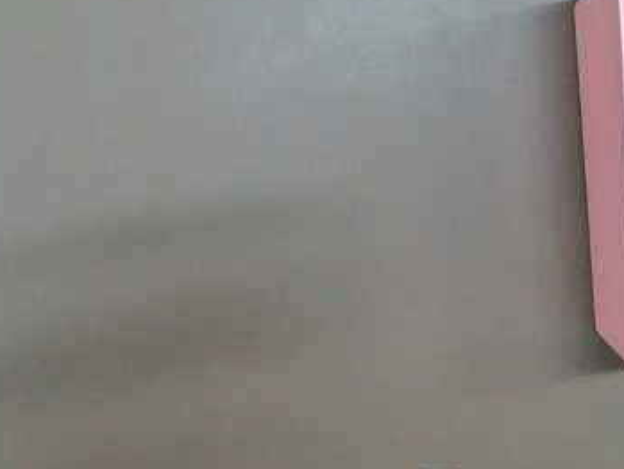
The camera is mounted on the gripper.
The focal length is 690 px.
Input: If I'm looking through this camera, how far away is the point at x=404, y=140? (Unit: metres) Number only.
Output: 0.613
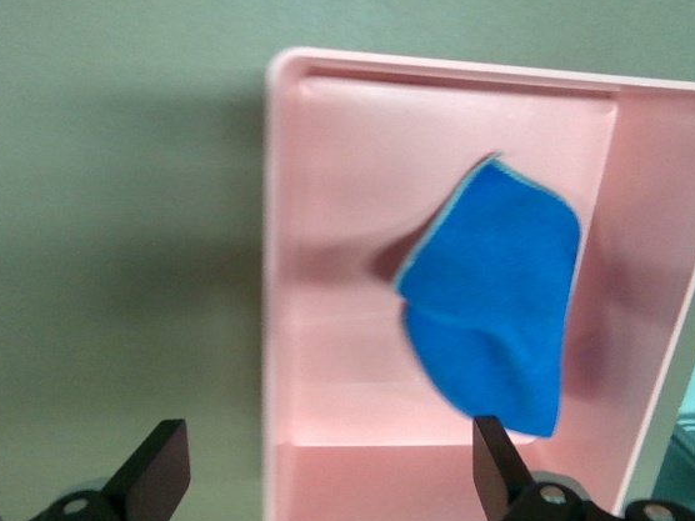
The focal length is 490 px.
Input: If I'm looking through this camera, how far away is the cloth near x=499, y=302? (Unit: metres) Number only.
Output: 0.303
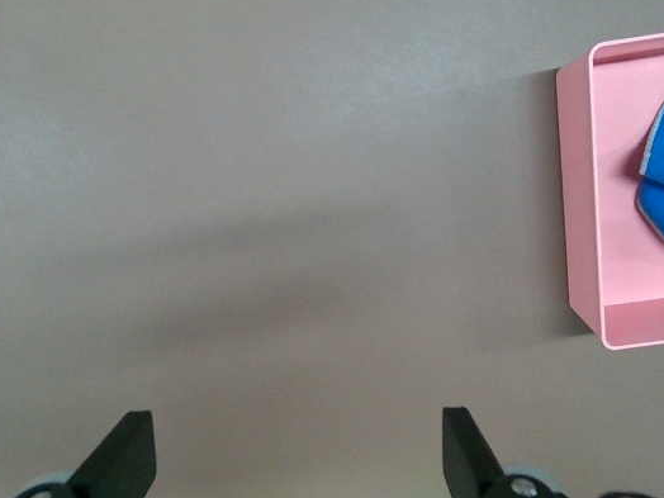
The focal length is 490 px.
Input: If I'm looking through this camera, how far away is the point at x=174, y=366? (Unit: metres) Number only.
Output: 0.664
